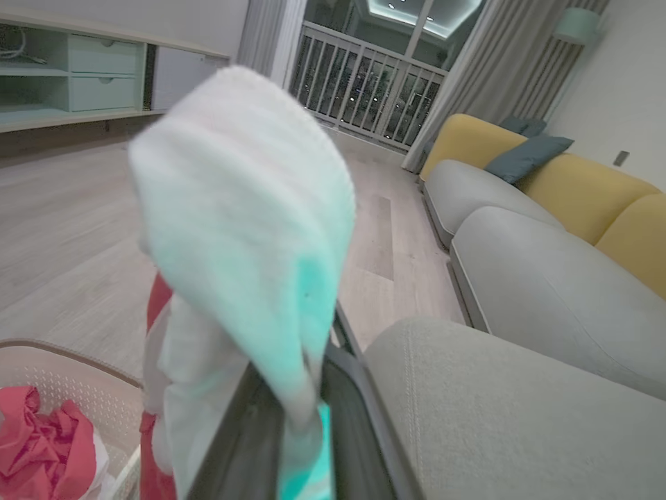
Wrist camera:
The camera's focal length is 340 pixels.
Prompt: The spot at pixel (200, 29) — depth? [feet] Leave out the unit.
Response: 8.0

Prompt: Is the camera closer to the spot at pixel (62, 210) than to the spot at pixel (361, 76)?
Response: yes

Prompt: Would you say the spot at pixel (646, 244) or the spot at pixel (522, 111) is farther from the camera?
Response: spot at pixel (522, 111)

